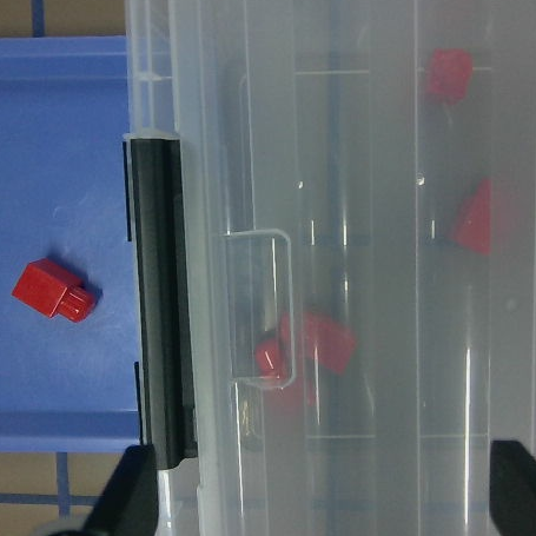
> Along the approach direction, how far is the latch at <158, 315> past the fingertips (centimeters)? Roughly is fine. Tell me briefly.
Close to 5 centimetres.
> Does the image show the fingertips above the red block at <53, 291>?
No.
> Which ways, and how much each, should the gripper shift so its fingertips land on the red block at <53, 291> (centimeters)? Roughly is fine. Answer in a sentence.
I'd say 19 centimetres to the left, 0 centimetres up and 27 centimetres forward.
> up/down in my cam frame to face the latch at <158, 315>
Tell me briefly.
Up from the camera's view.
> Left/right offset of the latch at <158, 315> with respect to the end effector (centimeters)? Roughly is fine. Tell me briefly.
Maybe 6 centimetres to the left.
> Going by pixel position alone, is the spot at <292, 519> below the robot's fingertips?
Yes.
